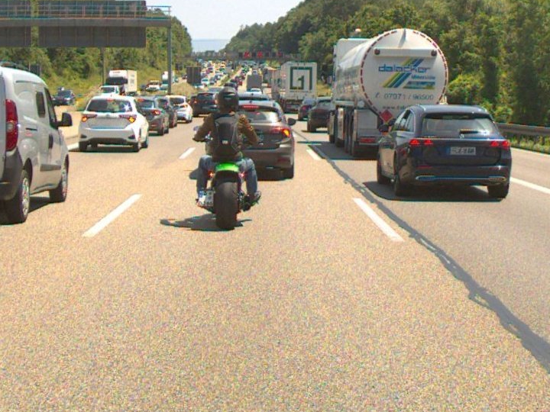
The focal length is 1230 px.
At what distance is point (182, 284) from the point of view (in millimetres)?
10372

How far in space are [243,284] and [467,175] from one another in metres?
9.68

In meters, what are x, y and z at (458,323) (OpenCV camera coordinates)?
(1.29, 0.79, 8.77)

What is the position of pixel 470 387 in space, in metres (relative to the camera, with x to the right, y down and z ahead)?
(1.07, 0.94, 6.81)

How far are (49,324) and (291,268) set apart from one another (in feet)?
10.8

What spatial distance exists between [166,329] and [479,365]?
2182 mm

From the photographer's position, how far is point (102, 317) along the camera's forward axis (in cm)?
879

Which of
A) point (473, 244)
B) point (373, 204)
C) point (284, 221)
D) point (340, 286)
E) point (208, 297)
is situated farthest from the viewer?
point (373, 204)

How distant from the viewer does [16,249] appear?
12639 millimetres

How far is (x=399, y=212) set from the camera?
57.0 ft

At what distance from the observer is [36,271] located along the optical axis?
36.2 feet

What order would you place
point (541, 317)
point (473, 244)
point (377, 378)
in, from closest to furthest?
point (377, 378), point (541, 317), point (473, 244)

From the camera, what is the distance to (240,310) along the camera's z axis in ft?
29.6

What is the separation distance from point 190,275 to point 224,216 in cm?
371

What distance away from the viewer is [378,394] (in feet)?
21.5

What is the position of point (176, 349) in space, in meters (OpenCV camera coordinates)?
(-0.61, 0.84, 7.70)

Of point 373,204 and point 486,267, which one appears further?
point 373,204

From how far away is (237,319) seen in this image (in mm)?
8784

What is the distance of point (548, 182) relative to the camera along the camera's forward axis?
24047mm

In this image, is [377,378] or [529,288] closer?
[377,378]

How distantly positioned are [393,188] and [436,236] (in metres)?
8.02

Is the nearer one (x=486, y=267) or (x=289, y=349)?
(x=289, y=349)

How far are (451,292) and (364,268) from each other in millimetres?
1559
